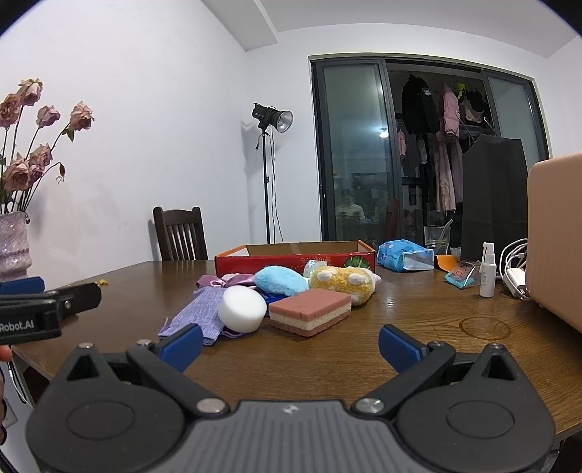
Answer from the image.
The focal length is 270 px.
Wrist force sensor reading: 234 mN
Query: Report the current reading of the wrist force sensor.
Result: The wrist force sensor reads 234 mN.
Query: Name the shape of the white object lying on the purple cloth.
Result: Round, like a ball
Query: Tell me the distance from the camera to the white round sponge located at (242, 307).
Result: Judging by eye, the white round sponge located at (242, 307) is 32.6 centimetres from the camera.
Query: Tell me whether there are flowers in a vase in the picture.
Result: Yes, there are flowers in a vase on the left.
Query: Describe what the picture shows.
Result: A robot gripper with blue-tipped jaws faces a dark wooden table holding soft objects, cloths, a red tray and a small white bottle, with a chair, a lamp on a stand and a wardrobe of hanging clothes behind.
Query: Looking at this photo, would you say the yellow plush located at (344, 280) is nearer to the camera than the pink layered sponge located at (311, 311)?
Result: no
